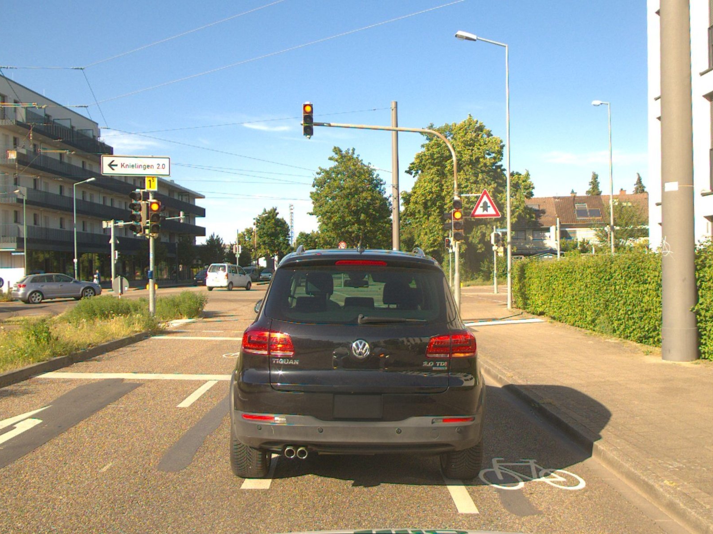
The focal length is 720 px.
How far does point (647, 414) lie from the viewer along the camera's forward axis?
7.03 metres

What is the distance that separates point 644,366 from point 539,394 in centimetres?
273

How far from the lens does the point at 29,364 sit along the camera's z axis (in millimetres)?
10457

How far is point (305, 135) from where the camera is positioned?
63.3ft

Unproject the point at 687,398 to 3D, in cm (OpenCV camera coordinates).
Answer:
(357, 135, 768)

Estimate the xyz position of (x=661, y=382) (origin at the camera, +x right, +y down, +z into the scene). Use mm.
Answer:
(3716, 1337, 8702)

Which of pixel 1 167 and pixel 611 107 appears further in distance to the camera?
pixel 1 167

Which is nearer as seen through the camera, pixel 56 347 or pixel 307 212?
pixel 56 347

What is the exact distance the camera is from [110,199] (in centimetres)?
7961

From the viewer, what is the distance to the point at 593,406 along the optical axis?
7.52 m

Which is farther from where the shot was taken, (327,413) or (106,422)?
(106,422)

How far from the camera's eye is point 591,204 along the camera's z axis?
74360 mm

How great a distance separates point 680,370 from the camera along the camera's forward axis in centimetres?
968

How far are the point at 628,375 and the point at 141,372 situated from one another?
6.79m

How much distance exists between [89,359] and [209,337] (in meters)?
4.13

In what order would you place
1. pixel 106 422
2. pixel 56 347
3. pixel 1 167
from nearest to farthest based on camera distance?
pixel 106 422 → pixel 56 347 → pixel 1 167

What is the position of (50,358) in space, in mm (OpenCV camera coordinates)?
(-4586, 1308, 10915)

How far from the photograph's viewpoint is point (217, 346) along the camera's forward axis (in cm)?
1408

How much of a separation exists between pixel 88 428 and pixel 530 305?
54.4 feet

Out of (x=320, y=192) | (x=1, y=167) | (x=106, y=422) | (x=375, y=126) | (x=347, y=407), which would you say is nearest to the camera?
(x=347, y=407)

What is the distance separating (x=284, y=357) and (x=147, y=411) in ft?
11.5

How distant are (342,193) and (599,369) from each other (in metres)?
56.8

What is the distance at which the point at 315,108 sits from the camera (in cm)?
1944
